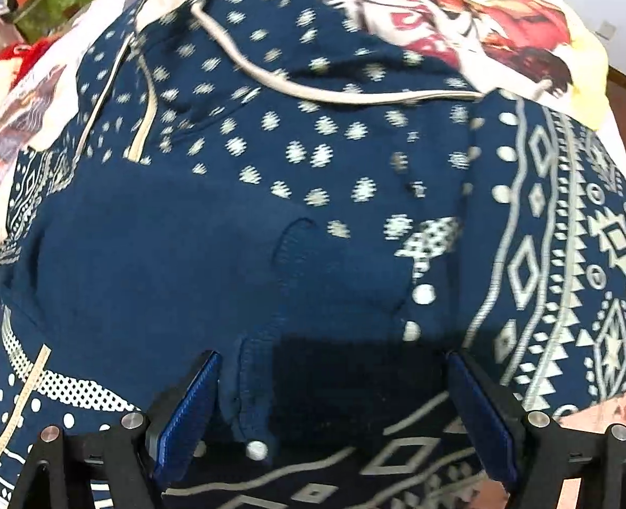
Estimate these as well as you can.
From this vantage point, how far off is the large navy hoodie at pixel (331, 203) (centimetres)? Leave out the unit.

14.7

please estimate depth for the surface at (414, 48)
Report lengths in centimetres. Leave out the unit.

16.2

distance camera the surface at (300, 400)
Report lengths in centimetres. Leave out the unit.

11.3

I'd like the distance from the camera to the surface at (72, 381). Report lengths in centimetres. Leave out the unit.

13.0

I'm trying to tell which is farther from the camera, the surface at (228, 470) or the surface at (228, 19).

surface at (228, 19)

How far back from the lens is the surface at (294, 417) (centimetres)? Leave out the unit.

11.2

